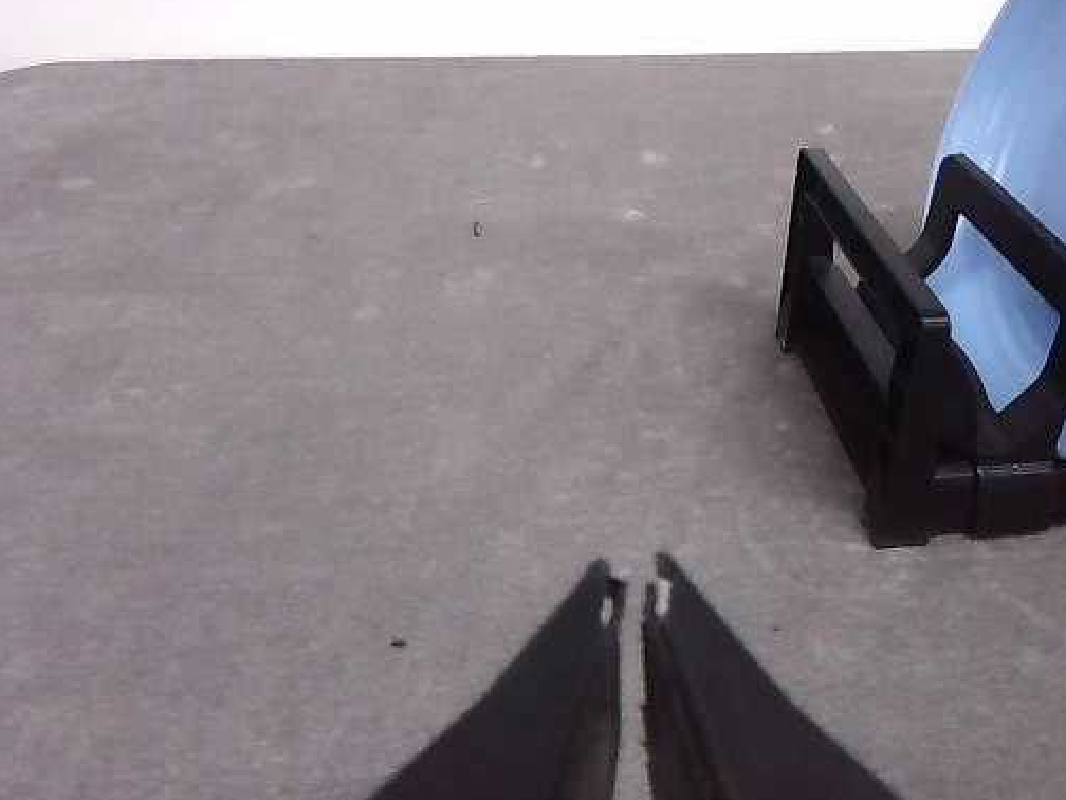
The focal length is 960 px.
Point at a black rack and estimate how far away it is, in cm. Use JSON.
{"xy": [950, 464], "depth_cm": 28.5}
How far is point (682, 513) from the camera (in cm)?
29.8
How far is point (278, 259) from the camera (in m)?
0.44
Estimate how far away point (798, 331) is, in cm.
36.9
